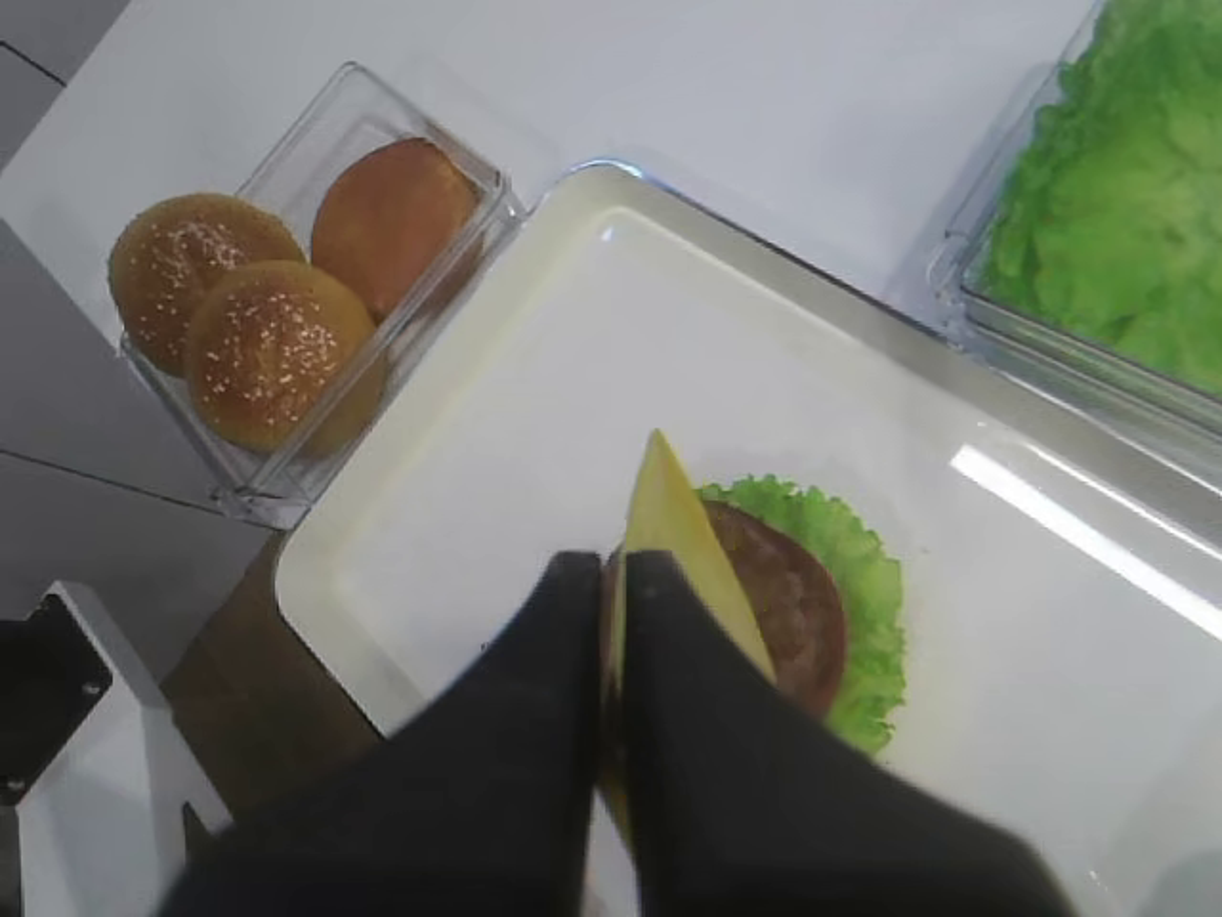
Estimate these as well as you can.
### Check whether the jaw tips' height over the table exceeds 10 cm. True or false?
True.

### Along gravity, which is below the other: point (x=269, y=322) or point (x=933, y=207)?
Point (x=933, y=207).

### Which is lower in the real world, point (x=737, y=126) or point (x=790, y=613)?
Point (x=737, y=126).

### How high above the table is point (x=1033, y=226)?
7.0 cm.

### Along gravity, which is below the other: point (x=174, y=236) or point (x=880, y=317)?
Point (x=880, y=317).

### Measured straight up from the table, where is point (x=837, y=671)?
3.8 cm.

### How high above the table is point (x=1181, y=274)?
4.1 cm.

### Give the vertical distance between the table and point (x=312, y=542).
2.2 cm.

